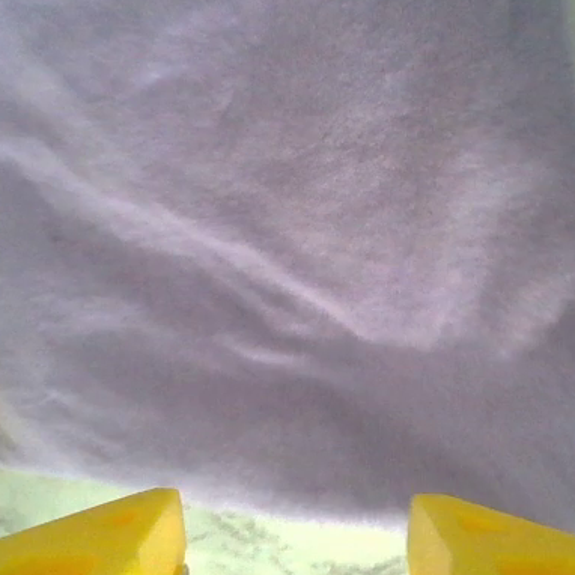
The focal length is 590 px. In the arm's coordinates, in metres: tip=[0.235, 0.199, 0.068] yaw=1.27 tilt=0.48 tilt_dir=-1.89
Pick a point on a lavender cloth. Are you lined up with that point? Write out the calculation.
Lavender cloth: pixel (211, 211)
Where the gripper would land: (411, 356)
Gap right in the picture ≈ -0.052 m
Gap up in the picture ≈ 0.029 m
Picture right, in the arm's axes = (cos(yaw), sin(yaw)) = (cos(1.27), sin(1.27)) = (0.296, 0.955)
Picture up, in the arm's axes = (-sin(yaw), cos(yaw)) = (-0.955, 0.296)
Move = gap right × picture right + gap up × picture up = -0.052 × (0.296, 0.955) + 0.029 × (-0.955, 0.296) = (-0.043, -0.041) m
New position = tip + move = (0.235, 0.199) + (-0.043, -0.041) = (0.192, 0.158) m
Length of the move = √((-0.043)² + (-0.041)²) = 0.059 m
Lined up (within 0.02 m)? 0.059 ≥ 0.02, so no
